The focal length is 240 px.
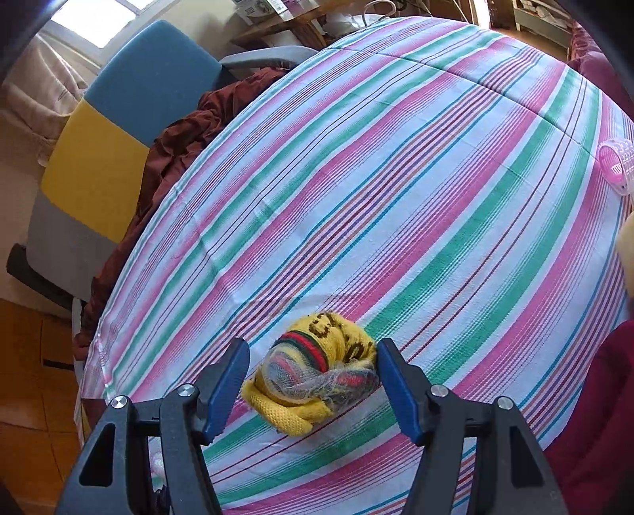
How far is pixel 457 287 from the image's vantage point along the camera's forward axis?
12.7 cm

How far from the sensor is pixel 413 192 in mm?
156

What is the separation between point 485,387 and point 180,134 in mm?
622

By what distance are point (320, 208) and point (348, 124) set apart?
100 mm

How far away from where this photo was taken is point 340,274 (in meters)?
0.166

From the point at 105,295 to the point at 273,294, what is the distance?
0.430m

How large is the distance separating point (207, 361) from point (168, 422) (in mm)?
155

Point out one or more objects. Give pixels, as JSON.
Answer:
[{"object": "pink ribbed plastic roller", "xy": [618, 166]}]

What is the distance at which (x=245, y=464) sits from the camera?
0.494 feet

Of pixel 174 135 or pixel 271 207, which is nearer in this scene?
pixel 271 207

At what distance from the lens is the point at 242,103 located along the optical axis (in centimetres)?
40.4

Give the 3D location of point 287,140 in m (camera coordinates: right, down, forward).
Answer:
(-0.027, -0.146, 0.233)

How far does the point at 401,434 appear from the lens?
11.5cm

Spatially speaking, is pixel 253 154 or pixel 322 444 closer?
pixel 322 444

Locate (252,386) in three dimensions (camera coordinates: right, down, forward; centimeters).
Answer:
(-3.0, 5.6, 11.3)

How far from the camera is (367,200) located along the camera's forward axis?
17.3 centimetres

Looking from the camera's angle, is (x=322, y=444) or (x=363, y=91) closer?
(x=322, y=444)

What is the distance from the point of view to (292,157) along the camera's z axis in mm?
221
